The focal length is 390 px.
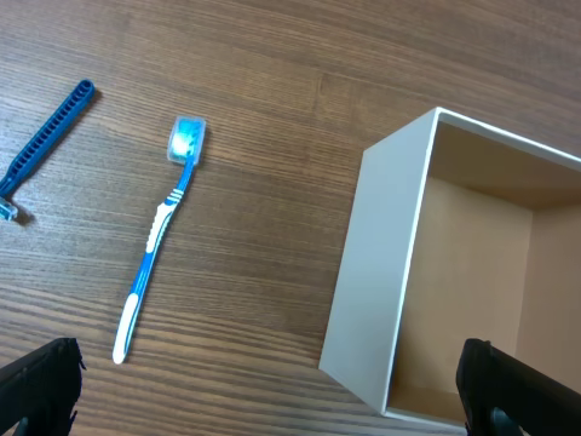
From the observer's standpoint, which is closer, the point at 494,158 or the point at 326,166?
the point at 494,158

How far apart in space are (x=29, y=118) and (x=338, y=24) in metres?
0.26

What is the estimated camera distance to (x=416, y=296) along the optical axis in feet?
1.11

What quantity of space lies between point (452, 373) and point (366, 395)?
14.4 cm

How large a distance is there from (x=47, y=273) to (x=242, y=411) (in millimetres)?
173

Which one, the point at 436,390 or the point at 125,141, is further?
the point at 436,390

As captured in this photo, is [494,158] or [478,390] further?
[494,158]

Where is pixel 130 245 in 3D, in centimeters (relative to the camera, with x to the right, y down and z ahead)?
(-11.8, 2.0, 28.3)

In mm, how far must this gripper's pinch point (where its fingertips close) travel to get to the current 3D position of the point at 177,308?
210

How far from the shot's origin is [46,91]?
0.28m

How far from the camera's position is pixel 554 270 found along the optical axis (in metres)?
0.35

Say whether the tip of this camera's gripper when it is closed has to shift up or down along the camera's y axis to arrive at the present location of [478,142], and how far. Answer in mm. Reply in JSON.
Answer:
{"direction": "up", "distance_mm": 85}

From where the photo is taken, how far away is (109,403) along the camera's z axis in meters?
0.27

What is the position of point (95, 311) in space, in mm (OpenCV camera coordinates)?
(-139, 67, 272)

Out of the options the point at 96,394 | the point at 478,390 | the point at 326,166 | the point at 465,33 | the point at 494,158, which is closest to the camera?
the point at 478,390

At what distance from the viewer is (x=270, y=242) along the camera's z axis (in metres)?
0.31

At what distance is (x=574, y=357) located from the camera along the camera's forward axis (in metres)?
0.31

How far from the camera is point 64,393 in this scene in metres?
0.09

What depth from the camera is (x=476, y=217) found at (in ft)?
1.20

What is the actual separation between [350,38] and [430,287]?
0.757 feet

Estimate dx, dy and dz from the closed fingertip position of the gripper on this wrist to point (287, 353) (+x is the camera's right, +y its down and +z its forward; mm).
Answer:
(3, 71, 210)

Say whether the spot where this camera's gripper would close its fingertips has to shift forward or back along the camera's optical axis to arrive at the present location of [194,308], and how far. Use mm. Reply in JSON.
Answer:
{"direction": "forward", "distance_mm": 195}

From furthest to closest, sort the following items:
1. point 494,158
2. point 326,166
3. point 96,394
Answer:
point 326,166 → point 494,158 → point 96,394

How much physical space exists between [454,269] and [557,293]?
0.08 m

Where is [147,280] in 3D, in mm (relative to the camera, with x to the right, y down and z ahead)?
(-104, 45, 279)

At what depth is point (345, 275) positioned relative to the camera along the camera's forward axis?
309mm

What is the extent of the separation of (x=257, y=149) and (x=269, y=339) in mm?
150
